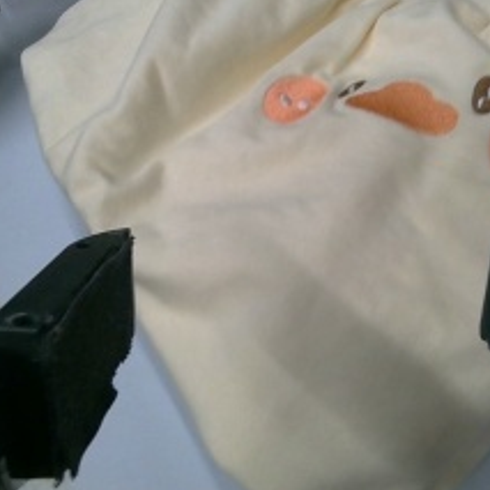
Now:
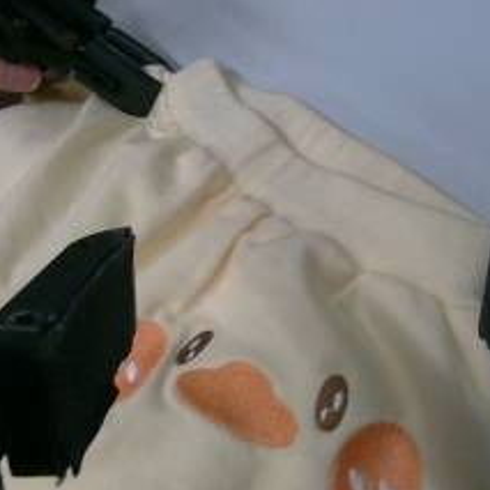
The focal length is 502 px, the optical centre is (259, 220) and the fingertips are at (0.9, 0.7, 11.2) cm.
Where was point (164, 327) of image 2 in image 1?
[322, 82]
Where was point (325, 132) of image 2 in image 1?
out of view
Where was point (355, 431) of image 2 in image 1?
out of view
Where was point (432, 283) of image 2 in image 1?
out of view
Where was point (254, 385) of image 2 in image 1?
[414, 95]
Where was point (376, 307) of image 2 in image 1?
out of view
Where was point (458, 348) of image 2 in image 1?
out of view
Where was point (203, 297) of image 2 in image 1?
[352, 62]
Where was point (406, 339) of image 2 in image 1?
out of view
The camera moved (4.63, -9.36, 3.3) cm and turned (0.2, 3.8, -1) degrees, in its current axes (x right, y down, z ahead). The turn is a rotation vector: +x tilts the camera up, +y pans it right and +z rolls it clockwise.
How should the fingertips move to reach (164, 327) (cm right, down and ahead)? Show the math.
In image 1: (322, 82)
Lens distortion: small
Without the rotation = (322, 82) rotated by (-0.2, -3.8, 1) degrees = (291, 86)
Shift in y = 86 − 327 = -241 px
Pixels from centre = 86 − 220 = -134 px
Depth = (focal length × move down − pixels from centre × move ahead) ÷ shift = (502 × (-9.36) − (-134) × 3.3) ÷ (-241) = (-4698.72 − (-442.2)) ÷ (-241) = -4256.52 ÷ (-241) = 17.7 cm
Right of the camera = (x − centre x) × depth ÷ focal length = (164 − 259) × 17.7 ÷ 502 = -3.3 cm
Down from the camera = (y − centre y) × depth ÷ focal length = (327 − 220) × 17.7 ÷ 502 = 3.8 cm
From the fingertips = (right, down, depth) − fingertips = (-3.3, 3.8, 17.7) − (0.9, 0.7, 11.2) = (-4.2, 3.1, 6.5) cm
Would the fingertips close on that exact spot? no
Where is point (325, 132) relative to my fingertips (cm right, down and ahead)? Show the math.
In image 1: out of view, so can't triangulate
Estimated depth ≈ 21.8 cm
Right of the camera = (x − centre x) × depth ÷ focal length = (325 − 259) × 21.8 ÷ 502 = 2.9 cm
Down from the camera = (y − centre y) × depth ÷ focal length = (132 − 220) × 21.8 ÷ 502 = -3.8 cm
From the fingertips = (right, down, depth) − fingertips = (2.9, -3.8, 21.8) − (0.9, 0.7, 11.2) = (2.0, -4.5, 10.6) cm
Would the fingertips close on that exact spot? no
